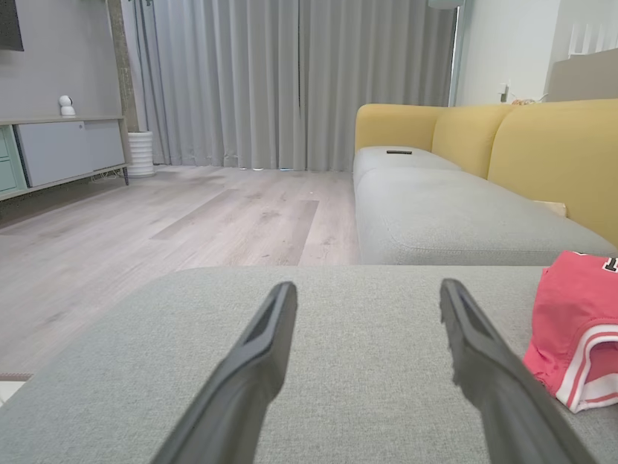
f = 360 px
depth from camera for point column 573, row 224
Roughly is fine.
Roughly 3 ft
depth from camera for point column 298, row 4
Roughly is fine.
Roughly 12 ft
depth from camera for point column 114, row 197
Roughly is fine.
Roughly 9 ft
depth from camera for point column 544, row 209
Roughly is fine.
Roughly 3 ft
